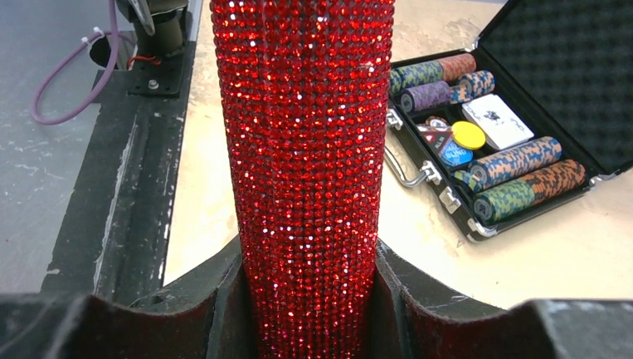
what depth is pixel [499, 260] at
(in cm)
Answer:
43.8cm.
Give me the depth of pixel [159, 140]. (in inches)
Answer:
Its depth is about 18.4in.
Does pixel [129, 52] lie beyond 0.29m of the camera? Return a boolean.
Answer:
True
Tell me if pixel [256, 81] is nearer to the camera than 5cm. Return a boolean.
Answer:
False
